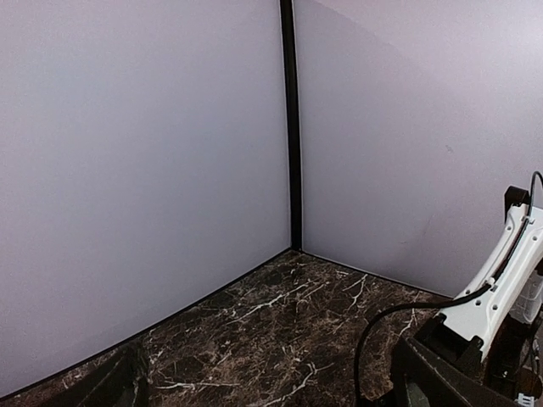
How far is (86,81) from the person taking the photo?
1.574 ft

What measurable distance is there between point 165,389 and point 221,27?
34.60 inches

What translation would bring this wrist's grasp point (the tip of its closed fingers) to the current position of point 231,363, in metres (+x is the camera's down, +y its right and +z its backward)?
(0.280, -0.072, -0.456)

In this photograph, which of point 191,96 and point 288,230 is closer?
point 191,96

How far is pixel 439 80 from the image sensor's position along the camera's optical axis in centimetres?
60.5

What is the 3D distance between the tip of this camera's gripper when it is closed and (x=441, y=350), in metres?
0.20

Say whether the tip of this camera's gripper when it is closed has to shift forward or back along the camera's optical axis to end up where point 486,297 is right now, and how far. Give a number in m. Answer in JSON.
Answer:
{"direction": "forward", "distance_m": 0.117}

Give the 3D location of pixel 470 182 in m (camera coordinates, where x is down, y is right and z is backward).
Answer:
(-0.057, 0.532, -0.621)

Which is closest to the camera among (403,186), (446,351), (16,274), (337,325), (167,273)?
(446,351)

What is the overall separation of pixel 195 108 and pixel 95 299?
1.714 ft

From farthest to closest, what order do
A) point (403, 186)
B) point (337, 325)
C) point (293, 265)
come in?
point (293, 265) > point (403, 186) > point (337, 325)

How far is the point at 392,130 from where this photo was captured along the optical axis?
0.74m

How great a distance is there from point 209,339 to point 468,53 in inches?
36.85

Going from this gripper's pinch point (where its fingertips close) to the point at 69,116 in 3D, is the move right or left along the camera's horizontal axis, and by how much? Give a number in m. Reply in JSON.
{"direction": "left", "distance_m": 0.389}

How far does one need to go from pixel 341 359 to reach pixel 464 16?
2.812ft

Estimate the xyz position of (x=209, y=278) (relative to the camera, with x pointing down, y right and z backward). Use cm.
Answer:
(21.4, -15.7, -81.5)

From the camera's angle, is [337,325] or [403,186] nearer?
[337,325]

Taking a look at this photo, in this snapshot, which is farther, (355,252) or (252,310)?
(355,252)

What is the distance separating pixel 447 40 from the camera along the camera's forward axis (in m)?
0.55

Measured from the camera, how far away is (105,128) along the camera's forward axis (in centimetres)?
53.5

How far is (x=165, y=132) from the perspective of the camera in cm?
64.4

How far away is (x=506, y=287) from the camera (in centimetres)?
20.4

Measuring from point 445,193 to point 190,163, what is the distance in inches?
26.62

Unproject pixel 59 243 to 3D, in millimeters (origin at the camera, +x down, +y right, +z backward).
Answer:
(81, -422, -496)

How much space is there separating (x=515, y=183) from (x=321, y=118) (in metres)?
0.61

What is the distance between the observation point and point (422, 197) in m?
0.73

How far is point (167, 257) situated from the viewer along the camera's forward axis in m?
0.70
